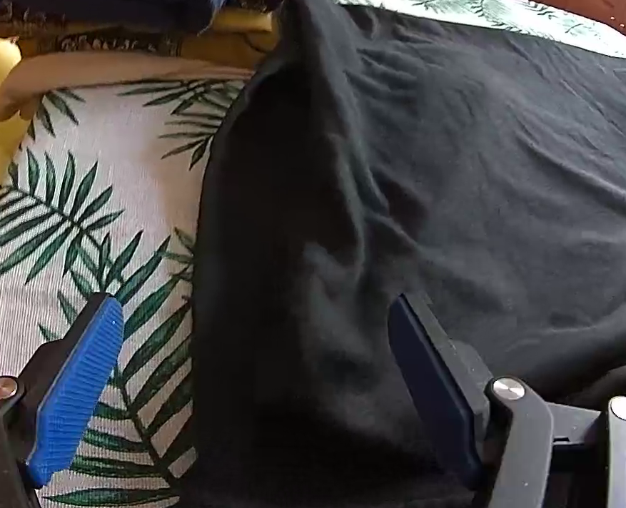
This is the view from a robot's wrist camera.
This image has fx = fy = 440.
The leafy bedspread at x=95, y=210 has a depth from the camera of 16 centimeters.
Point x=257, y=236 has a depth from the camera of 16 centimeters.
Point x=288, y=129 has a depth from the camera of 18 centimeters.
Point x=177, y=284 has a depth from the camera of 15 centimeters.
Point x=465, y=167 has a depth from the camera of 19 centimeters.
